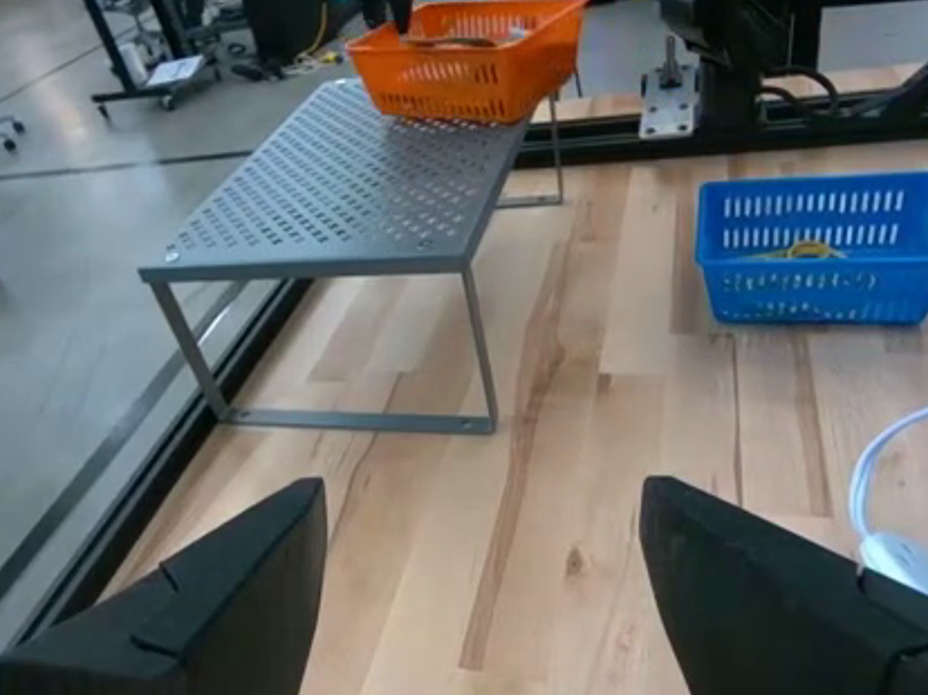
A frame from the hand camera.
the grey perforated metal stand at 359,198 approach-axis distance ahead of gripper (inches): 15.0
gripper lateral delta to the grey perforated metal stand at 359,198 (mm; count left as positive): 52
